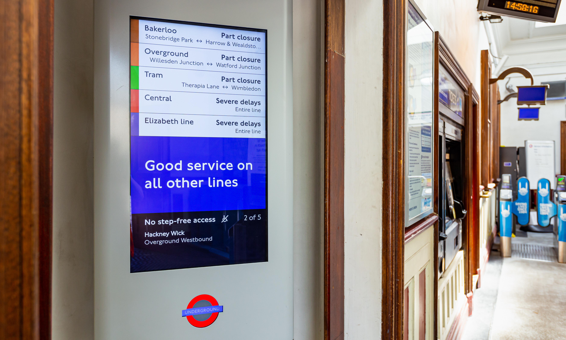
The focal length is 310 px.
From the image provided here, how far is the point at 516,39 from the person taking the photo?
20.9 ft

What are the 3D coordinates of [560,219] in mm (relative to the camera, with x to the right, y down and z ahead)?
(3796, 681, 4211)

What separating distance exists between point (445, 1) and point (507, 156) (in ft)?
17.5

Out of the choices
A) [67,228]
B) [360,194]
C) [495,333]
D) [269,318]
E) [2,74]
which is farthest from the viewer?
[495,333]

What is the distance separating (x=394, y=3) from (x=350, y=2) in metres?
0.15

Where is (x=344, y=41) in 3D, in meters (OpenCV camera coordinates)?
(0.18, -0.38, 0.92)

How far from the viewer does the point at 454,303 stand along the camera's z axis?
2479mm

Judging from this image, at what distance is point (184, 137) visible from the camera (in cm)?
65

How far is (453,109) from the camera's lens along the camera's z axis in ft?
7.63

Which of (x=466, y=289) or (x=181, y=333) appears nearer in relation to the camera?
(x=181, y=333)

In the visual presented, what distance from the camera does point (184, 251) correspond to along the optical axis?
65 cm

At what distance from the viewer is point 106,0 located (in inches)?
23.6

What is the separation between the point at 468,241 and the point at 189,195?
3.10 metres

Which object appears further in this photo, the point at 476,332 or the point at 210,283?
the point at 476,332

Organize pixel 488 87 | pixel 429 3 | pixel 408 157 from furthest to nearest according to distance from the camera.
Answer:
pixel 488 87 → pixel 429 3 → pixel 408 157

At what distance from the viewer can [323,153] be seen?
0.84 meters

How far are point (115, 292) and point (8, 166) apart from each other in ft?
1.20

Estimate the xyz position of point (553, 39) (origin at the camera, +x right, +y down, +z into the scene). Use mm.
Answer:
(5427, -2609, 6172)

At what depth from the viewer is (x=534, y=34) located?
6062 mm

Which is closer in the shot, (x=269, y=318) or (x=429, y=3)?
(x=269, y=318)

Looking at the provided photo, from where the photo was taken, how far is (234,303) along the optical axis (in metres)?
0.68

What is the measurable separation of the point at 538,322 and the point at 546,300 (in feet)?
1.93

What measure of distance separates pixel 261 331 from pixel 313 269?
0.76ft
